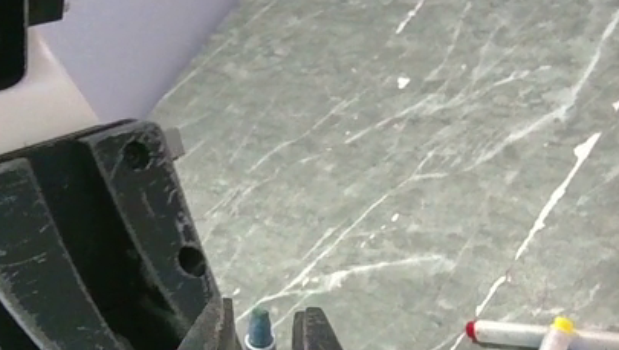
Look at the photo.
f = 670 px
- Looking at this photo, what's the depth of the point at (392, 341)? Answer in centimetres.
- Estimated at 43 centimetres.
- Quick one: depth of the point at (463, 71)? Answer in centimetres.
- Roughly 54 centimetres.
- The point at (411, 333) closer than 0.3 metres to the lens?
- Nope.
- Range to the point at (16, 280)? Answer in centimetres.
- Estimated at 16 centimetres.
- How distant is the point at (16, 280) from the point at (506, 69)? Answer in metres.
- Straight line: 0.43 metres.
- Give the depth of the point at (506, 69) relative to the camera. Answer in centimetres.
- 51 centimetres.
